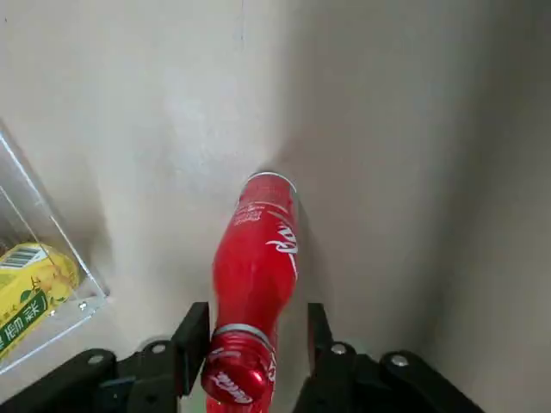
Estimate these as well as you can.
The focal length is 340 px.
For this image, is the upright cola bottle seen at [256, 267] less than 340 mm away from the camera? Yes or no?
yes

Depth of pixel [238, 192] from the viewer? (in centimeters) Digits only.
30.0

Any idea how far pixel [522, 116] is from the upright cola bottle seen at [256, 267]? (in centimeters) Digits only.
23.7

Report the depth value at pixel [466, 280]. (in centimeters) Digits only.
32.2

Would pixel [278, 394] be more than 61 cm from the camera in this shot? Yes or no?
no

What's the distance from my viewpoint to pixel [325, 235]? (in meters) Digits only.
0.313

